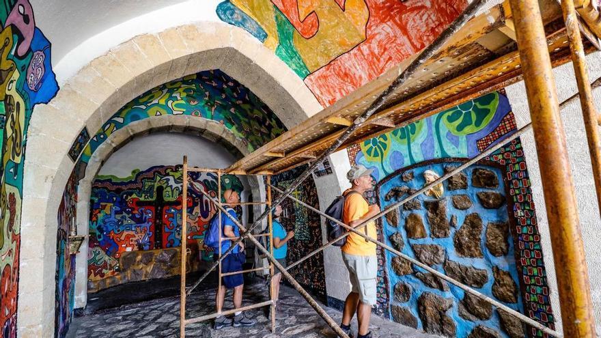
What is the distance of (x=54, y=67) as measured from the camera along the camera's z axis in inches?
100

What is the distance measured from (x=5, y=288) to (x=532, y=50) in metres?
2.92

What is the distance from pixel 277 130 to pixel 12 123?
3419 millimetres

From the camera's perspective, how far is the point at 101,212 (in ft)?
23.4

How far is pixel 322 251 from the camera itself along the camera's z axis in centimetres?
455

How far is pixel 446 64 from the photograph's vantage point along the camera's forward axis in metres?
1.28

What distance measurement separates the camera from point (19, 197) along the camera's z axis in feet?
7.17

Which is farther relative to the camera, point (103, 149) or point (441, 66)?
point (103, 149)

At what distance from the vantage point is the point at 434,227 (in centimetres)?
307

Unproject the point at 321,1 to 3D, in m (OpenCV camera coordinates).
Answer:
(0.23, -1.83, 3.20)

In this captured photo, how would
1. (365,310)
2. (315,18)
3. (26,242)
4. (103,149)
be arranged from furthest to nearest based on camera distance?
1. (103,149)
2. (315,18)
3. (365,310)
4. (26,242)

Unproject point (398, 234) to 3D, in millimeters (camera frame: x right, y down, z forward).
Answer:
(1148, 768, 3447)

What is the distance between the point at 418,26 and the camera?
283cm

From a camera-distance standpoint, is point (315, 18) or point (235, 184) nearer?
point (315, 18)

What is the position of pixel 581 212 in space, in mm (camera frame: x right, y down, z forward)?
(1901, 291, 1990)

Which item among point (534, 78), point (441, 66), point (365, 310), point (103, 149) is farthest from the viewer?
point (103, 149)

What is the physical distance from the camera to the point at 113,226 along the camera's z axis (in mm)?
7195

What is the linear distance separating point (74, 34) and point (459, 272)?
161 inches

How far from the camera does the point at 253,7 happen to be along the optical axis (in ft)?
11.5

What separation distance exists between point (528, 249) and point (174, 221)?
25.7ft

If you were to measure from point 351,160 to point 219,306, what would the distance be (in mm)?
2454

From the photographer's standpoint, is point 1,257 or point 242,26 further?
point 242,26

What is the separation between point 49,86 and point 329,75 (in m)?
2.82
